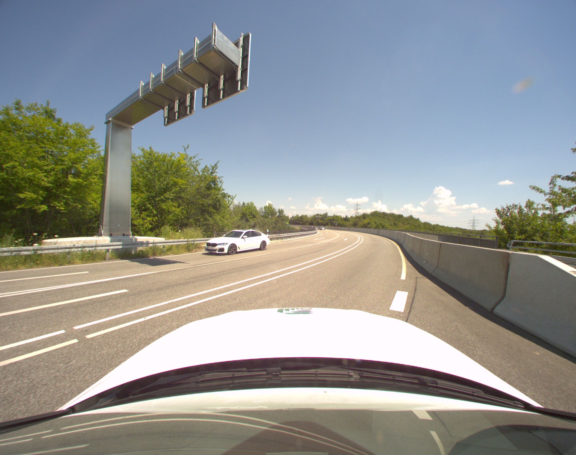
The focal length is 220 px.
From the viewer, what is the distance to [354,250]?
15.5 m

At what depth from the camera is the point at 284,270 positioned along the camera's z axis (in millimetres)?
7996

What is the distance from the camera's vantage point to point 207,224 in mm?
23784

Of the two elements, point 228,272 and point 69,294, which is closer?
point 69,294

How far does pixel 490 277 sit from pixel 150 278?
29.6ft

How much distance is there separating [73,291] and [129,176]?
987 cm

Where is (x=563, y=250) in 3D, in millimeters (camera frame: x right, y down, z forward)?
(10252, 900, 8146)

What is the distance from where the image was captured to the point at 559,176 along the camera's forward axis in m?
7.20

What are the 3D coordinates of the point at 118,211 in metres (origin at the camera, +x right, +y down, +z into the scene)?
(-10.10, -0.86, 12.56)

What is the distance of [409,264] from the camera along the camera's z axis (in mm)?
9600

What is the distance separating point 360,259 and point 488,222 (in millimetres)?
12300

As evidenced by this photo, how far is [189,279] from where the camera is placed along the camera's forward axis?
22.0ft

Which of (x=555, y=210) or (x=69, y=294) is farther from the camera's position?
(x=555, y=210)

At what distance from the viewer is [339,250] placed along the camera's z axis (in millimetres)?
15464

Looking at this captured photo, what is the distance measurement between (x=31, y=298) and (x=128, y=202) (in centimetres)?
947

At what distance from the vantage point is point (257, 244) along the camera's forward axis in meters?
14.8

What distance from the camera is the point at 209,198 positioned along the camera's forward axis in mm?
20750

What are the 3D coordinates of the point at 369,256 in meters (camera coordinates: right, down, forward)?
(4.49, 1.72, 12.48)

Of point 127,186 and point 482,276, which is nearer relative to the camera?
point 482,276

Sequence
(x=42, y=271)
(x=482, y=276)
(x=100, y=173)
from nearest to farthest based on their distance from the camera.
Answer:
(x=482, y=276)
(x=42, y=271)
(x=100, y=173)

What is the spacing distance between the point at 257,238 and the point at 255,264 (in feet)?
18.3

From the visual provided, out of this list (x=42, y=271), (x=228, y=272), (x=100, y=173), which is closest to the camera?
(x=228, y=272)

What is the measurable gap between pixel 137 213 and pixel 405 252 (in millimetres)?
19851
